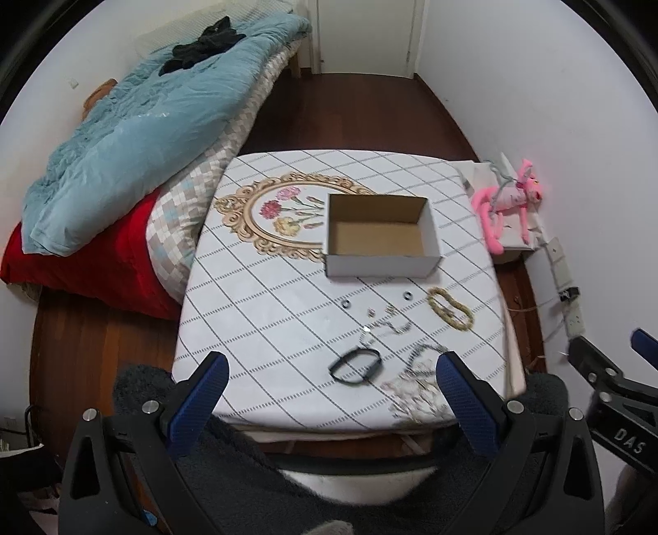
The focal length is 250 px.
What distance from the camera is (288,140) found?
1.24 m

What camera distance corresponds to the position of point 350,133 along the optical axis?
4.158 feet

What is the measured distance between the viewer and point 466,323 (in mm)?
372

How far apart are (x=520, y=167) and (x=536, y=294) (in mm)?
527

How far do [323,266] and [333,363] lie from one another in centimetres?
15.9

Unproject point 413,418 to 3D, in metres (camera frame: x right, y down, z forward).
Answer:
(0.120, 0.202, 0.312)

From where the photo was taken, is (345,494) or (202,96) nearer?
(345,494)

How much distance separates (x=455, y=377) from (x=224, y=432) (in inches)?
12.80

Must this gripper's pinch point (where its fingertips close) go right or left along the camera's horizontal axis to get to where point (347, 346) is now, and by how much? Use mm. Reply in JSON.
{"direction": "right", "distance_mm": 25}

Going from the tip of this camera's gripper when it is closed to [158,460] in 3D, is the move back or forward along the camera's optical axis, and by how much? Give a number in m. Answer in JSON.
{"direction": "back", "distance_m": 0.089}

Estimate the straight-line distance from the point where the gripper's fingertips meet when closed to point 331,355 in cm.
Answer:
23.9

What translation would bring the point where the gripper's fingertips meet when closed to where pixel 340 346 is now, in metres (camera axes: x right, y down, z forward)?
(0.015, 0.064, 0.232)

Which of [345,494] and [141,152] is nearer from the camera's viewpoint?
[345,494]

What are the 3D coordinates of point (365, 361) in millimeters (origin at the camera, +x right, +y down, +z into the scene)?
(51, 120, 353)

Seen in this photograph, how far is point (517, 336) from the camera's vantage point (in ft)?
2.52

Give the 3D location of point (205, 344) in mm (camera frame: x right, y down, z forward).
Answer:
(-202, 104, 362)

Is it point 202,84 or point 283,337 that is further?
point 202,84

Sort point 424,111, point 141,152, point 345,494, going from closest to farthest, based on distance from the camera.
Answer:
1. point 345,494
2. point 141,152
3. point 424,111

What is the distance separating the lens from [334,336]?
0.37 meters

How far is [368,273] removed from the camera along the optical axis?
0.40 m

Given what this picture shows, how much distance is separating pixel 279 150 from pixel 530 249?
4.160 feet

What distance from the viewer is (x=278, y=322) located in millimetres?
379

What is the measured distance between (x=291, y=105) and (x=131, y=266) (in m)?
1.53

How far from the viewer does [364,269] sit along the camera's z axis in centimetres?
38.3

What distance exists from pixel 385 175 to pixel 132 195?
0.55 meters

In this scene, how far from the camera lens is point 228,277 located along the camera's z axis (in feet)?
1.35

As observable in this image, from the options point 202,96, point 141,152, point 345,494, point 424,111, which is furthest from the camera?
point 424,111
